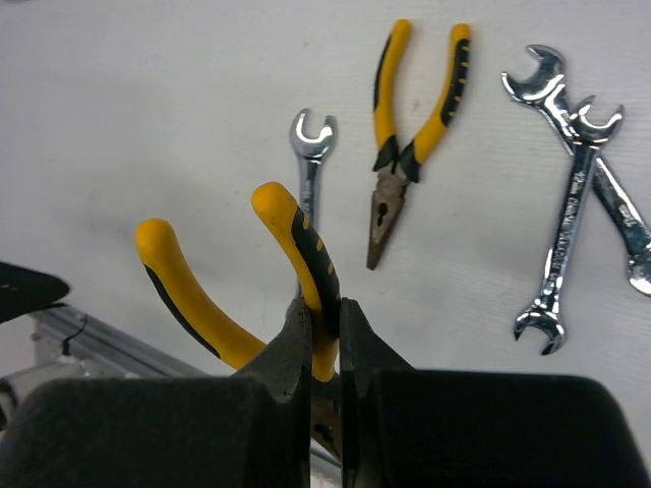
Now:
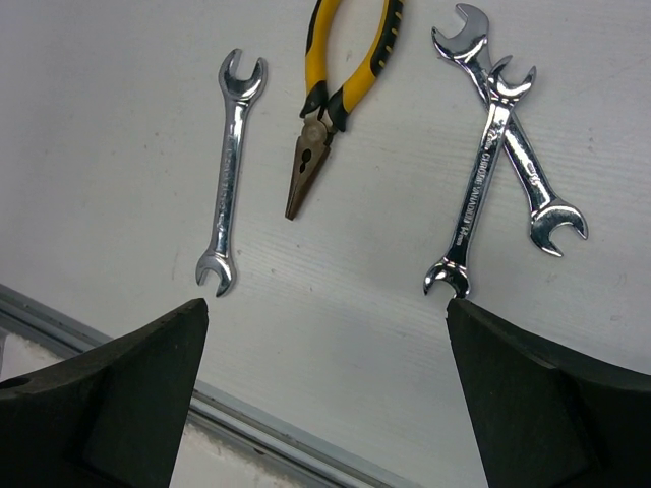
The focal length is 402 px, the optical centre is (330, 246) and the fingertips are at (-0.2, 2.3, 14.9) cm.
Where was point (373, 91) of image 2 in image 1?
[444, 139]
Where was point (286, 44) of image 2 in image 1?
[351, 97]
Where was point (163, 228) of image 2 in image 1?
[251, 278]
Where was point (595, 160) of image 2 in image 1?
out of view
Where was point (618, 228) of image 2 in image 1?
out of view
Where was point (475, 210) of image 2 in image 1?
[564, 256]
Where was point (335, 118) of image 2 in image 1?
[408, 170]
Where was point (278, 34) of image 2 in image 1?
[343, 90]
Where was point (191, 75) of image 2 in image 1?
[263, 136]
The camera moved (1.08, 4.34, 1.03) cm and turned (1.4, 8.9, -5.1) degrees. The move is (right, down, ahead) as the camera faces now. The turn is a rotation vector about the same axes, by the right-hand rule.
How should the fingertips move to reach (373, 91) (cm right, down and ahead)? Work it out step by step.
Match in image 1: (444, 139)
Lens distortion: small
Corrected for the turn = (444, 139) rotated by (-1.4, -8.9, 5.1) degrees = (387, 160)
Shift in y = 160 − 91 = 69 px
Pixels from centre = 160 − 246 = -86 px
Depth = (focal length × move down − pixels from centre × move ahead) ÷ shift = (402 × 4.34 − (-86) × 1.03) ÷ 69 = (1744.68 − (-88.58)) ÷ 69 = 1833.26 ÷ 69 = 26.6 cm
Right of the camera = (x − centre x) × depth ÷ focal length = (373 − 330) × 26.6 ÷ 402 = 2.8 cm
Down from the camera = (y − centre y) × depth ÷ focal length = (91 − 246) × 26.6 ÷ 402 = -10.3 cm
Offset = (right, down, depth) − fingertips = (2.8, -10.3, 26.6) − (-0.2, 2.3, 14.9) = (3.0, -12.6, 11.7) cm
Would the fingertips close on that exact spot? no
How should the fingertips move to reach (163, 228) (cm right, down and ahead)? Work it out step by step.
Match in image 1: (251, 278)
Lens distortion: small
Corrected for the turn = (251, 278) rotated by (-1.4, -8.9, 5.1) degrees = (180, 279)
Shift in y = 279 − 228 = 51 px
Pixels from centre = 279 − 246 = 33 px
Depth = (focal length × move down − pixels from centre × move ahead) ÷ shift = (402 × 4.34 − 33 × 1.03) ÷ 51 = (1744.68 − 33.99) ÷ 51 = 1710.69 ÷ 51 = 33.5 cm
Right of the camera = (x − centre x) × depth ÷ focal length = (163 − 330) × 33.5 ÷ 402 = -13.9 cm
Down from the camera = (y − centre y) × depth ÷ focal length = (228 − 246) × 33.5 ÷ 402 = -1.5 cm
Offset = (right, down, depth) − fingertips = (-13.9, -1.5, 33.5) − (-0.2, 2.3, 14.9) = (-13.7, -3.8, 18.6) cm
Would the fingertips close on that exact spot? no
